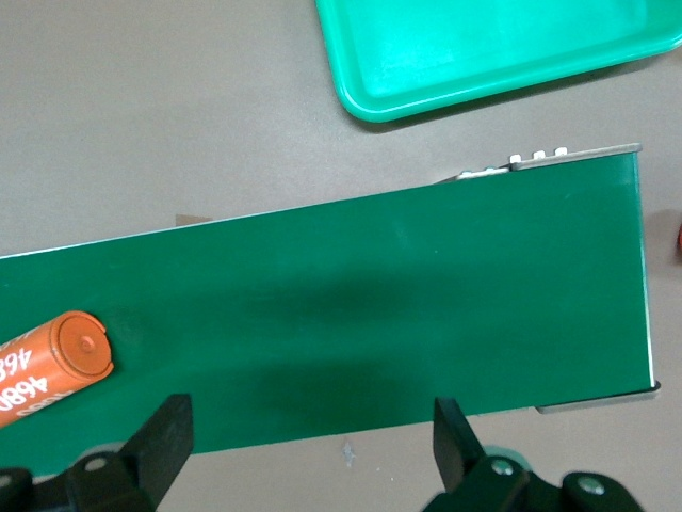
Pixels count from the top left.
Shift the hand to face the green tray seen at (406, 58): how much over and up or down in centimeters? Format: JSON Positive means left and down. Answer: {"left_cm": -5.9, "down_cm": -19.1}
Measure how far the orange cylinder seen at (62, 356) is from the gripper's fingertips. [centimeters] Format: JSON Answer: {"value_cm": 16.4}
What's the approach-axis offset to the green tray seen at (406, 58) from the fingertips in centimeters? Format: JSON Answer: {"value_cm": 16.4}
